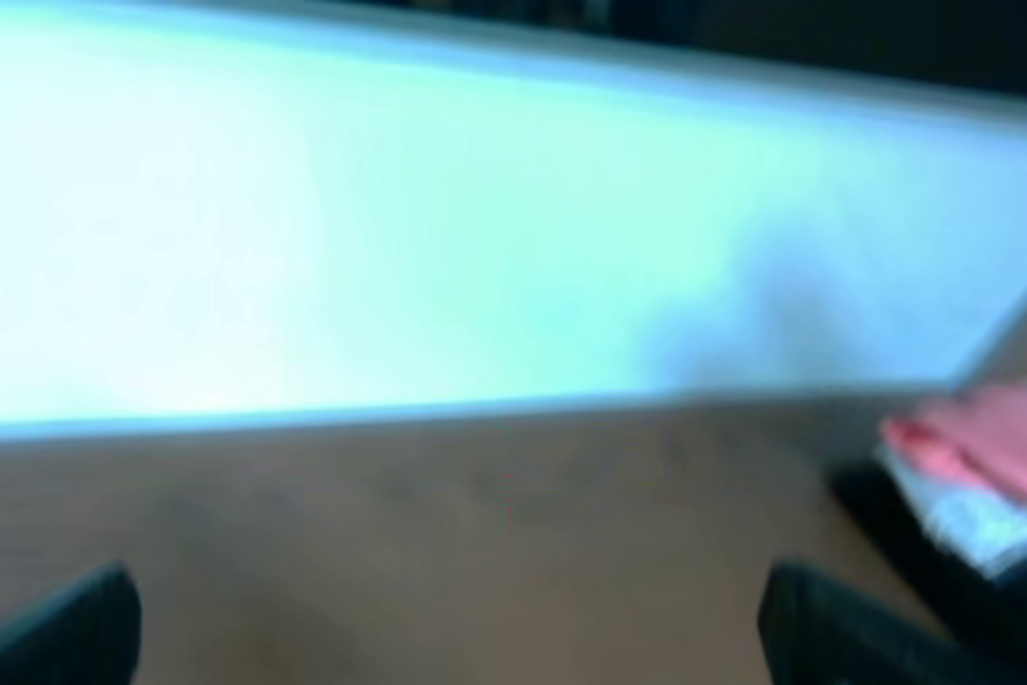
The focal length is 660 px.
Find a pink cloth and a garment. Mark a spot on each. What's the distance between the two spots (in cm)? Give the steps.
Pink cloth: pixel (987, 438), depth ≈ 59.9 cm
Garment: pixel (979, 525), depth ≈ 57.4 cm
Offset in the image plane ≈ 7.9 cm
Depth offset = 59.9 − 57.4 = 2.5 cm
Straight-line distance = √(offset in the image plane² + depth offset²) = √(7.9² + 2.5²) = 8.3 cm
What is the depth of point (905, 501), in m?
0.640
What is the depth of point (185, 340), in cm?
59.7
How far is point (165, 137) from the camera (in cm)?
48.2
